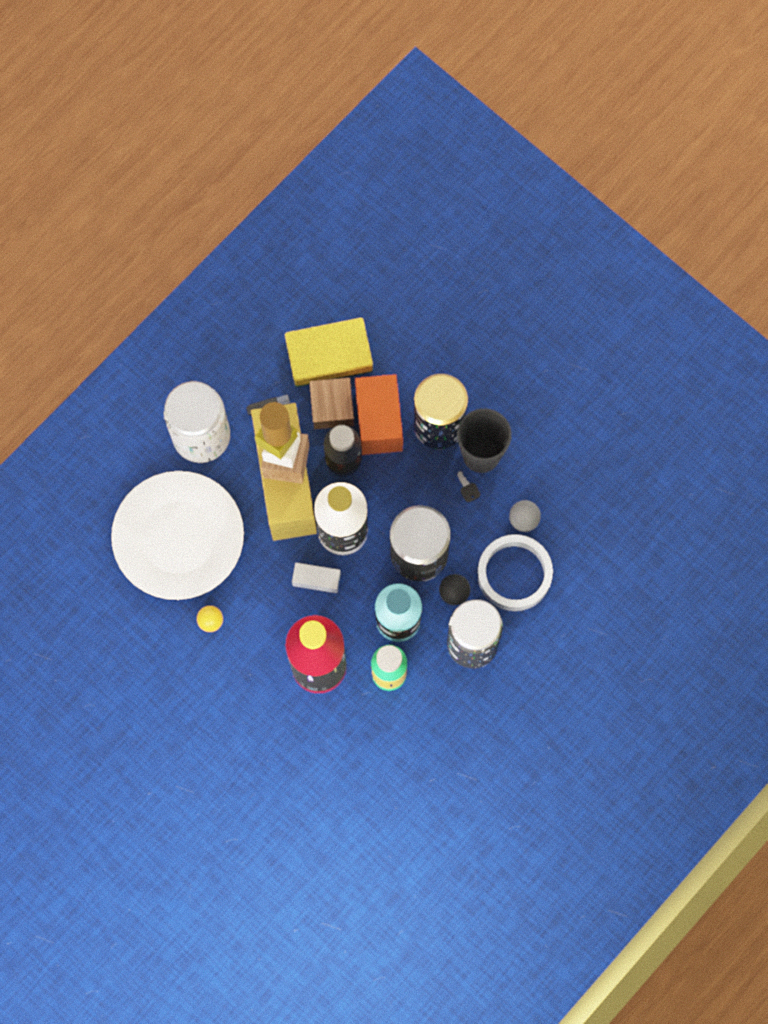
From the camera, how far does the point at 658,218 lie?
3.546 m

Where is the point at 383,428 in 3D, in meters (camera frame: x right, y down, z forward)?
(-0.001, -0.106, 2.696)

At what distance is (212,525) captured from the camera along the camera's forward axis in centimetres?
272.9

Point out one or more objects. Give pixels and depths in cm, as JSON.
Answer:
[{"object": "can", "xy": [419, 543], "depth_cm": 261.3}, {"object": "bottle", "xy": [398, 612], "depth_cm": 258.4}]

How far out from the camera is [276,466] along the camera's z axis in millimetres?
2608

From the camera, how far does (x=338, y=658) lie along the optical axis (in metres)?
2.535

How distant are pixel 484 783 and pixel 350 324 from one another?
61.8cm

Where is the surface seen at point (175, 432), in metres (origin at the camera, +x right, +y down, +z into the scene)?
(-0.260, -0.099, 2.651)

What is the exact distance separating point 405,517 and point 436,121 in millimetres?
590

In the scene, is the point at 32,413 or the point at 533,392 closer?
the point at 533,392

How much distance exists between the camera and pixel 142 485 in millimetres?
2730

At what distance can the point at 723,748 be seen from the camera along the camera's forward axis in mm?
2660

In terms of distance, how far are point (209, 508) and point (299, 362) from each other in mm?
223

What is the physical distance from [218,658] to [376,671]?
21.9cm

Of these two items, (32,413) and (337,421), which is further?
(32,413)

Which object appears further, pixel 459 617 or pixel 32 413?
pixel 32 413

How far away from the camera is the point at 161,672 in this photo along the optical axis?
2687 mm

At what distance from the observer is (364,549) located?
2725 millimetres
